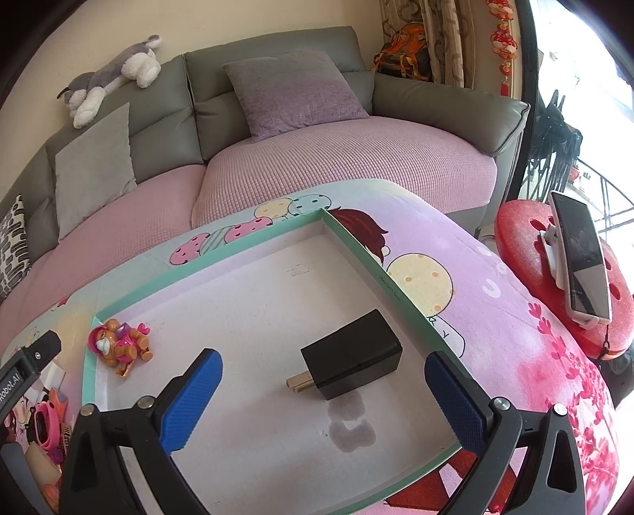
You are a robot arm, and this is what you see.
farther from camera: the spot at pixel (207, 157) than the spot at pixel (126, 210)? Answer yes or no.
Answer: yes
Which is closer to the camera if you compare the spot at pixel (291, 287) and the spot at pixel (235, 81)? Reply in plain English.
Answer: From the camera's viewpoint, the closer of the spot at pixel (291, 287) and the spot at pixel (235, 81) is the spot at pixel (291, 287).
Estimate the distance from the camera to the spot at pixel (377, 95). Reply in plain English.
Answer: In this image, the depth of the spot at pixel (377, 95) is roughly 80 cm.
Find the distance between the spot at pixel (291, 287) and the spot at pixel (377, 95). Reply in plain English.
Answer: The segment joining the spot at pixel (291, 287) and the spot at pixel (377, 95) has a length of 101 cm.
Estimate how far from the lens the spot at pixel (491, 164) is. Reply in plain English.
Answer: The spot at pixel (491, 164) has a depth from the camera of 53 cm.
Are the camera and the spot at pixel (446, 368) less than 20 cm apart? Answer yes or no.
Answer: yes
